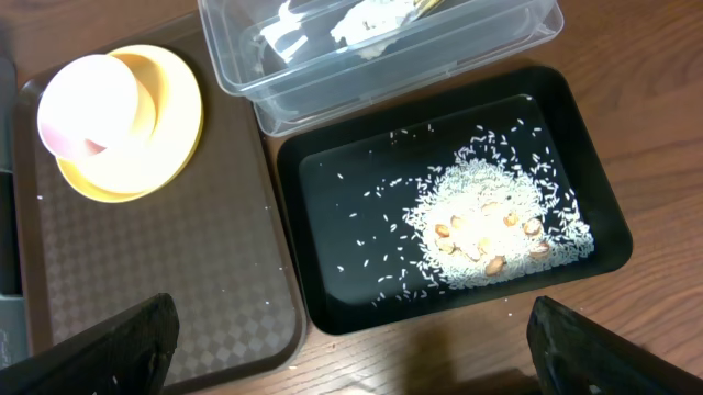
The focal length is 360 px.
closest between the spot at pixel 459,275 and the spot at pixel 658,364: The spot at pixel 658,364
3D distance between the black tray at pixel 352,273 and the spot at pixel 78,159: 0.316 m
range to the black tray at pixel 352,273: 0.344 m
